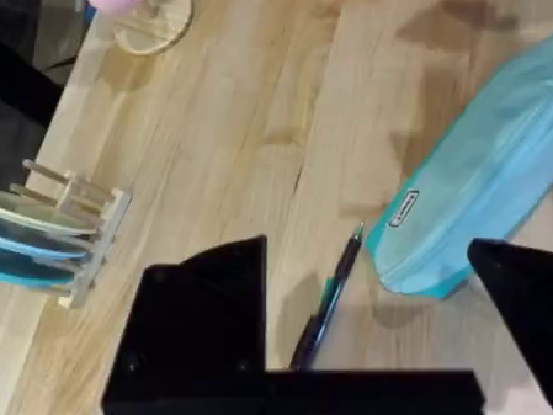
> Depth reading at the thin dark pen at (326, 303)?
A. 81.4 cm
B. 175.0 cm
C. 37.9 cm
C.
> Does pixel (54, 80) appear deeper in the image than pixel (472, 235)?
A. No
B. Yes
B.
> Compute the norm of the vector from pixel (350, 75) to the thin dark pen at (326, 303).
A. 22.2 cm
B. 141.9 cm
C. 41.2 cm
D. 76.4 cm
A.
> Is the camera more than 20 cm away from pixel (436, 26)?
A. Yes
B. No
A.
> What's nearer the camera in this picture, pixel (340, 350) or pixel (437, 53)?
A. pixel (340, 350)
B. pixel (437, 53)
A.
